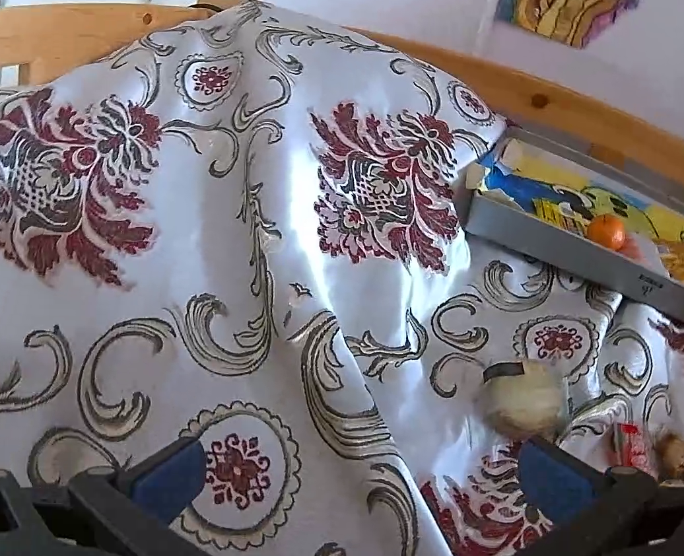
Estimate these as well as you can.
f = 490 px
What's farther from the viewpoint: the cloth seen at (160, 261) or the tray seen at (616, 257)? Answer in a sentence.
The tray, it's more distant.

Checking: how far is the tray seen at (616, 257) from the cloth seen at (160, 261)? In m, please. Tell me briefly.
~0.337 meters

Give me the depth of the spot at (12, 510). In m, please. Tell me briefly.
0.065 meters, roughly.

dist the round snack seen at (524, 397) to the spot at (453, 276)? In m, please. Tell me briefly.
Around 0.136 meters.

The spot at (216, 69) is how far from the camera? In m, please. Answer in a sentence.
It's roughly 0.401 meters from the lens.

